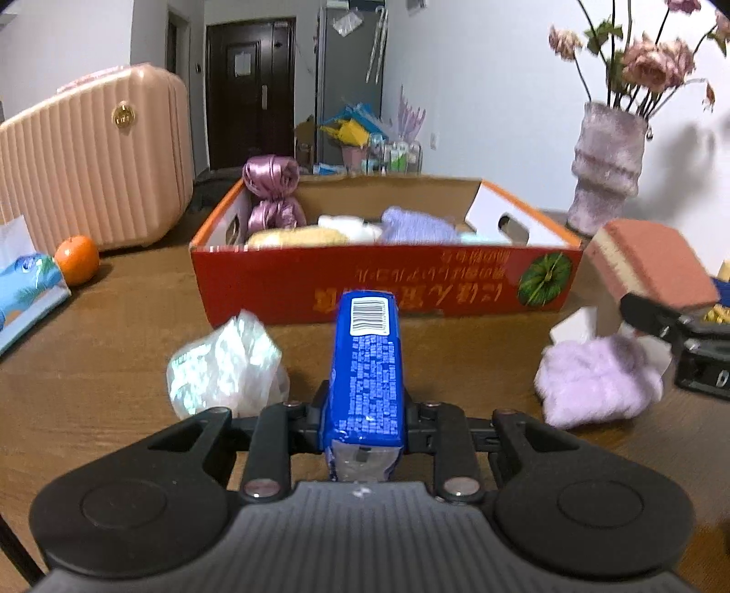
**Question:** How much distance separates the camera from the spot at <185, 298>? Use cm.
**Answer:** approximately 28.4 centimetres

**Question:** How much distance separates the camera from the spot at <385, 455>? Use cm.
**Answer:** approximately 9.8 centimetres

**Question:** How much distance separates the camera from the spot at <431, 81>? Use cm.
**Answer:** approximately 155.6 centimetres

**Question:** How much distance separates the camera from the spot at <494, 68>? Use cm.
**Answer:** approximately 100.5 centimetres

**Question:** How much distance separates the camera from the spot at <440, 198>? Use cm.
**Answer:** approximately 43.9 centimetres

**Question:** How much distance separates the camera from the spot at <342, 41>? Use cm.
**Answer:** approximately 213.9 centimetres

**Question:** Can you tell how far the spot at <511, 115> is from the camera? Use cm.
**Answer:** approximately 98.9 centimetres

